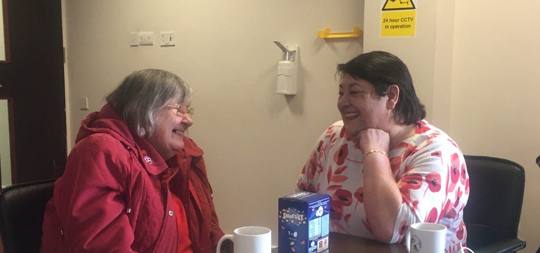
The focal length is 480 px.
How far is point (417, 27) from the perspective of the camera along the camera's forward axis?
225cm

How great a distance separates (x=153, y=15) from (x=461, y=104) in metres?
2.11

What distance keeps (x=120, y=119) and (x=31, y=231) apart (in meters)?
0.44

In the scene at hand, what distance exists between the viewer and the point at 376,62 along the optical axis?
1590 millimetres

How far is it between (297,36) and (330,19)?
0.75 feet

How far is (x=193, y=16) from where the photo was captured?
10.5 feet

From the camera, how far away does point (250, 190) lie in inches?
125

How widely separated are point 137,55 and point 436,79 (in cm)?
211

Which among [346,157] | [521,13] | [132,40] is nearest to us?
[346,157]

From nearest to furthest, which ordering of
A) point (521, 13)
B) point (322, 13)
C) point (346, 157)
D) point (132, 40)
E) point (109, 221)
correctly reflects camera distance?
point (109, 221) < point (346, 157) < point (521, 13) < point (322, 13) < point (132, 40)

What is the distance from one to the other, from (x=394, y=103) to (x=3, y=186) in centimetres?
266

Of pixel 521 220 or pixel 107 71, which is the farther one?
pixel 107 71

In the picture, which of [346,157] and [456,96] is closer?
[346,157]

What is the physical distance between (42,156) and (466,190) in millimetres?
2931

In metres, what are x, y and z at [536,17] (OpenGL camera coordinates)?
(1.24, 0.51, -2.25)

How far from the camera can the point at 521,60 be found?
7.54 feet

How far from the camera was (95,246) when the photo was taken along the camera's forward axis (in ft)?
4.35

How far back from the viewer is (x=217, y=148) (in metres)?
3.26

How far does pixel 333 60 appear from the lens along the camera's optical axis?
281cm

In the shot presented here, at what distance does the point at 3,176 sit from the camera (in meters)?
3.15

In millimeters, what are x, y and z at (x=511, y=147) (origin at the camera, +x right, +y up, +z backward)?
(1178, -104, -2357)

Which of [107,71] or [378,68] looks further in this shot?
[107,71]

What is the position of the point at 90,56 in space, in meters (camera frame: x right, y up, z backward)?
(-1.34, 0.52, -3.62)
